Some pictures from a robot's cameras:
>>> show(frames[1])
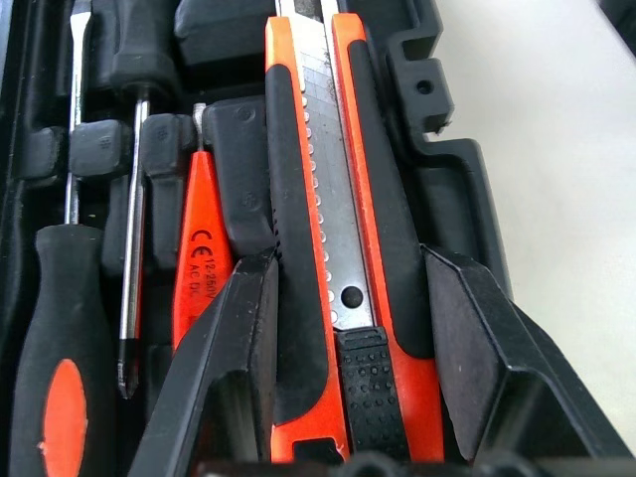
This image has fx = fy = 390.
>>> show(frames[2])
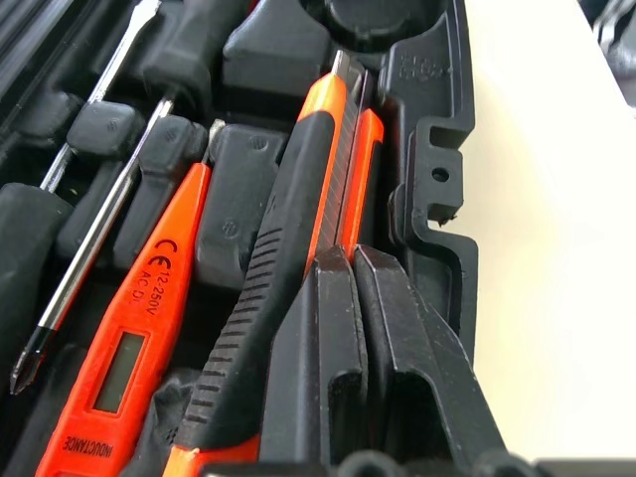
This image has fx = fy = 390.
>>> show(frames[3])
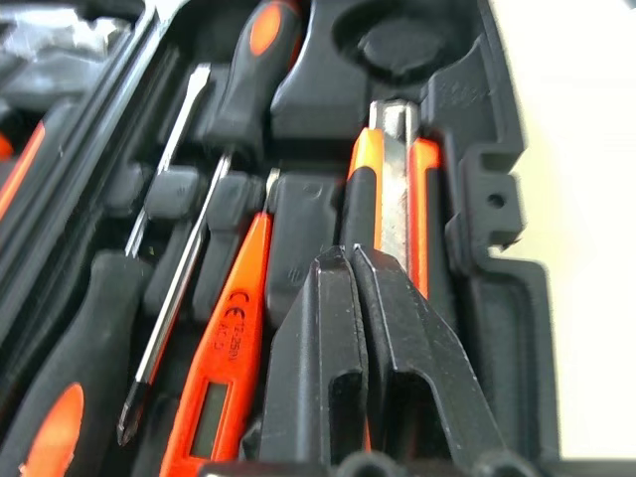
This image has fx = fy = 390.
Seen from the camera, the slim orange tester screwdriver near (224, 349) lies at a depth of 0.104 m.
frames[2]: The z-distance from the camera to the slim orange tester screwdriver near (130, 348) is 0.090 m.
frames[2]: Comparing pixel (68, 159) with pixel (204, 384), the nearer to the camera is pixel (204, 384).
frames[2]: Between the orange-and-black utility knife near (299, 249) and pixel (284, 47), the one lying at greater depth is pixel (284, 47).
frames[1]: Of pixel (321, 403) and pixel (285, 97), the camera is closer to pixel (321, 403).
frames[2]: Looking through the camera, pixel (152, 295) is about 0.095 m away.
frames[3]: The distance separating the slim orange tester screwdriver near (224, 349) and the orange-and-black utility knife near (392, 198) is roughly 0.067 m.
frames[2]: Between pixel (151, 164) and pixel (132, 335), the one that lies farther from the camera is pixel (151, 164).
